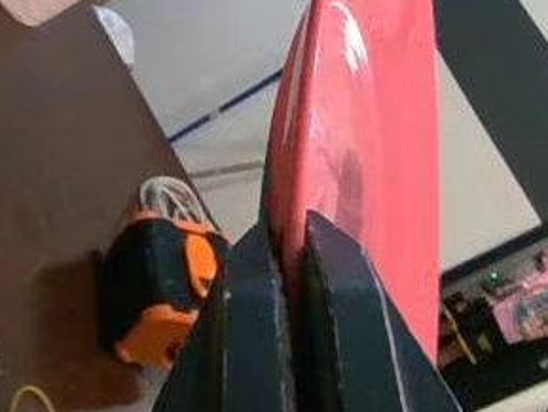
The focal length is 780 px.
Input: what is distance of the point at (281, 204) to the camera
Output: ~102 mm
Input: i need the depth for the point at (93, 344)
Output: ~464 mm
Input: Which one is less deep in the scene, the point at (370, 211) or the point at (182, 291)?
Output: the point at (370, 211)
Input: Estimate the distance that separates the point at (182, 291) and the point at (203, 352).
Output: ~397 mm
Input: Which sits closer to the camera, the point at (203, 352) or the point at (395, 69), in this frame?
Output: the point at (203, 352)
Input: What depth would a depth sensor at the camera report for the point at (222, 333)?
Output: ~82 mm
